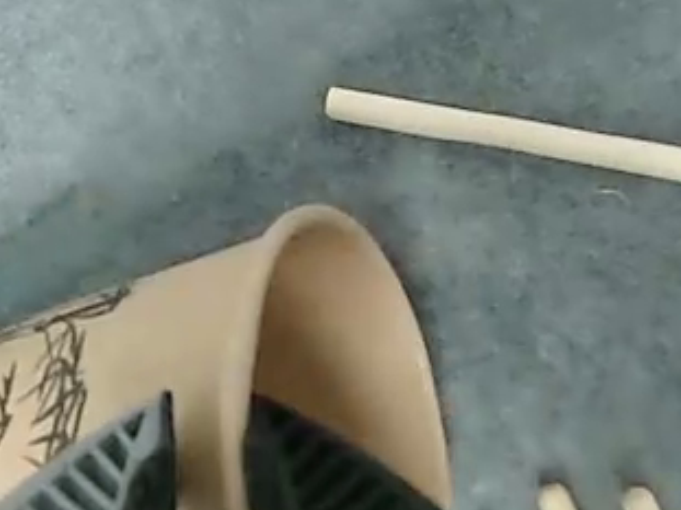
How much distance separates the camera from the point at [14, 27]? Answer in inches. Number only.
7.0
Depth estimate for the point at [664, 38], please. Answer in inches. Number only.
6.5
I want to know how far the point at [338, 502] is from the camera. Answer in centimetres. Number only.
10.8
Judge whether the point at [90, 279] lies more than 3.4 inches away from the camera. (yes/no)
Yes.
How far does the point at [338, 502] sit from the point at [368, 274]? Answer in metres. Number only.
0.068
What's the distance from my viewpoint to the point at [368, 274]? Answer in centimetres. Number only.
17.1
